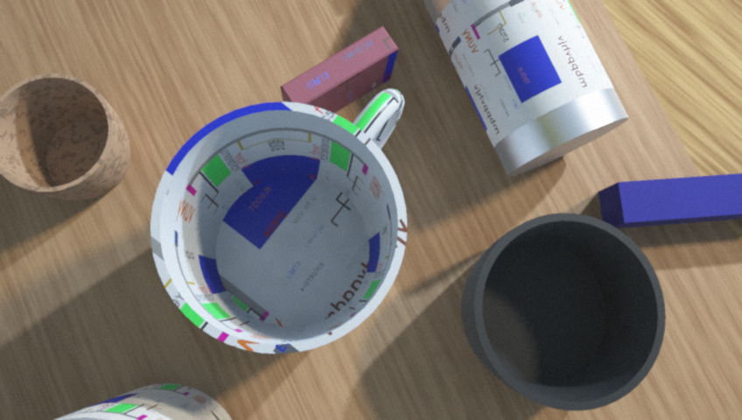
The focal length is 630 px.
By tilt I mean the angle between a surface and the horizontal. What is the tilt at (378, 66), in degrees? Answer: 90 degrees.
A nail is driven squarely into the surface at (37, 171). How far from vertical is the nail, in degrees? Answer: 78 degrees.
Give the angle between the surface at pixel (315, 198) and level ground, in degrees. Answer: 0 degrees.
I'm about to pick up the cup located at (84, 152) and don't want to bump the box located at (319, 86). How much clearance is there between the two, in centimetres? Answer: 7.3 cm.
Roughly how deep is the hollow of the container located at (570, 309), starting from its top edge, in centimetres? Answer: 4.3 cm.
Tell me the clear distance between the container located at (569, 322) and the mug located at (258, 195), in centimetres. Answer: 3.8 cm.
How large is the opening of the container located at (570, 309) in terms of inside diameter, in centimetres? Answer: 7.6 cm.
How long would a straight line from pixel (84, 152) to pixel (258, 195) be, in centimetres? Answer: 8.9 cm.
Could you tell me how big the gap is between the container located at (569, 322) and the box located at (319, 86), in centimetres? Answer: 9.7 cm.
